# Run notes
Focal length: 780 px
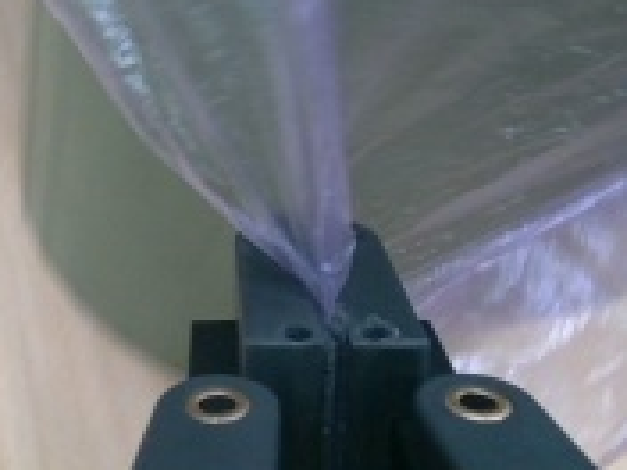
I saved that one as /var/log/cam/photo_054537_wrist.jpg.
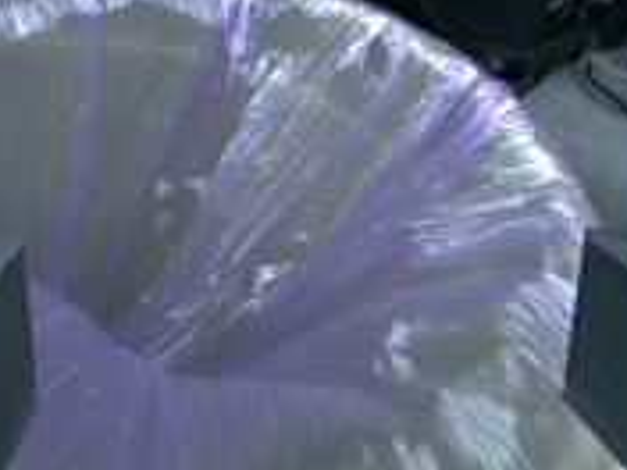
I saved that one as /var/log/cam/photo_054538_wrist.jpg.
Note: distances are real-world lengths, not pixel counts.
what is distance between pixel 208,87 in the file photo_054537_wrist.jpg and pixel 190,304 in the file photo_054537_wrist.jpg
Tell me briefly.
My estimate is 7.8 centimetres.

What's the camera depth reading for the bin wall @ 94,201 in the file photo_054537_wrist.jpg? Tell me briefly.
Maybe 19.2 centimetres.

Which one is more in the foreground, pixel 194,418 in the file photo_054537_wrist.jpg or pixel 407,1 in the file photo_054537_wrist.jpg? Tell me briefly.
Pixel 194,418 in the file photo_054537_wrist.jpg is the nearer one.

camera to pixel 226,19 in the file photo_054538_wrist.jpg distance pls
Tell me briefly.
Somewhere near 22.6 centimetres.

